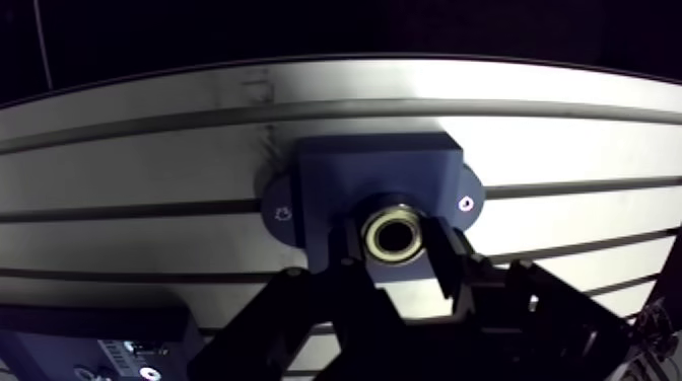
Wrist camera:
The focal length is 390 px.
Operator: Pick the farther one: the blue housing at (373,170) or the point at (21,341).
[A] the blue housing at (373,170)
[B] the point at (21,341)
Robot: [B] the point at (21,341)
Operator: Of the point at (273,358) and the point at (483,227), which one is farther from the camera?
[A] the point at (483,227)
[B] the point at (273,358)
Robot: [A] the point at (483,227)
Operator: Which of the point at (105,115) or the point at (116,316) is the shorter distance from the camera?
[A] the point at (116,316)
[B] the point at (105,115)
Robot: [B] the point at (105,115)
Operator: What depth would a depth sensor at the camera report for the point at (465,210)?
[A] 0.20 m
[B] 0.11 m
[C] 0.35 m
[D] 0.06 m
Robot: [A] 0.20 m
